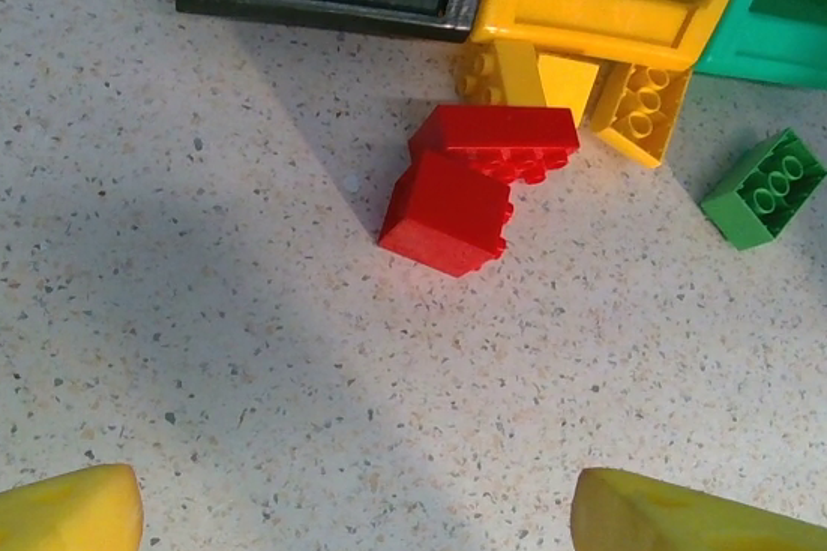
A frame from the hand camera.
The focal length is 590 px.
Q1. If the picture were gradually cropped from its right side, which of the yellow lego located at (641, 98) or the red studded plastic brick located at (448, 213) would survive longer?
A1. the red studded plastic brick

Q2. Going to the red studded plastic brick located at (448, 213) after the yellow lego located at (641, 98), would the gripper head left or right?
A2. left

